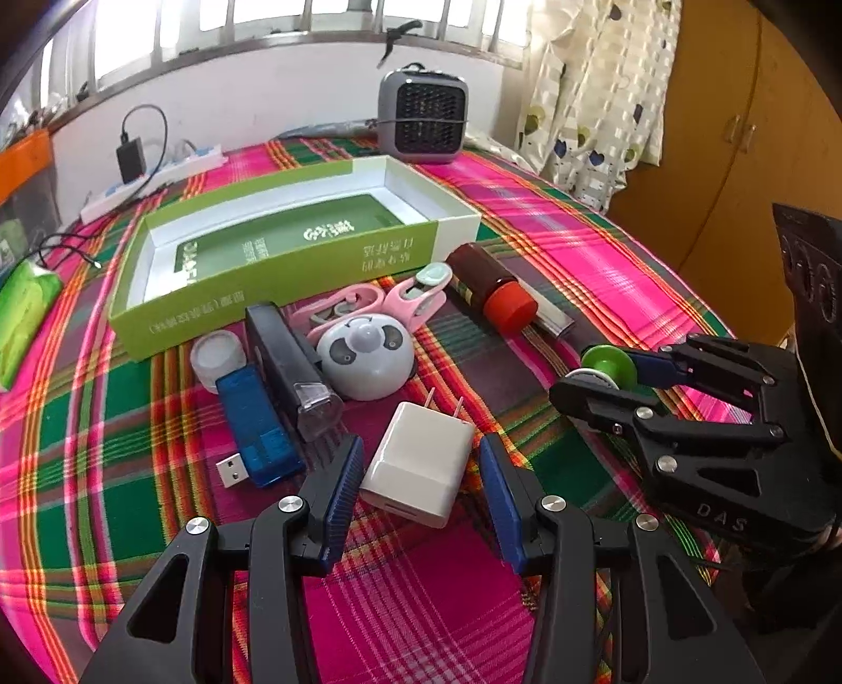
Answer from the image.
I'd like to know the width of the white charger at (413, 478). Approximately 3.1 centimetres.
Where along the depth axis is the white charger at (413, 478), counting from the camera? Approximately 10.5 centimetres.
